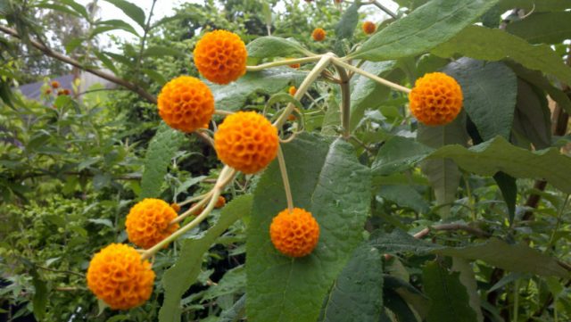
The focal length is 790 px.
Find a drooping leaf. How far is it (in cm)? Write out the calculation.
Location: (443, 166)
Endpoints: (442, 216), (445, 125)
Size in the image = √((445 - 442)² + (216 - 125)²) = 91 px
Physical size ≈ 4.9 cm
Distance = focal length × physical size / size in the image = 790 × 4.9 / 91 = 42.5 cm
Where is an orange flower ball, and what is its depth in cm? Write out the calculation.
Location: (120, 276)
Endpoints: (94, 256), (147, 299)
Size in the image = √((147 - 94)² + (299 - 256)²) = 68 px
Physical size ≈ 2.6 cm
Distance = focal length × physical size / size in the image = 790 × 2.6 / 68 = 30.2 cm
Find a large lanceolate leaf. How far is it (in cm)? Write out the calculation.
Location: (475, 252)
Endpoints: (371, 238), (567, 272)
Size in the image = √((567 - 371)² + (272 - 238)²) = 199 px
Physical size ≈ 9.8 cm
Distance = focal length × physical size / size in the image = 790 × 9.8 / 199 = 38.9 cm
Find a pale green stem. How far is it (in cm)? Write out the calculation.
Location: (198, 219)
Endpoints: (144, 260), (235, 170)
Size in the image = √((235 - 144)² + (260 - 170)²) = 128 px
Physical size ≈ 4.9 cm
Distance = focal length × physical size / size in the image = 790 × 4.9 / 128 = 30.2 cm
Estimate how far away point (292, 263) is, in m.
0.304
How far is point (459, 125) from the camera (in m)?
0.417
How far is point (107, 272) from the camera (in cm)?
29.8
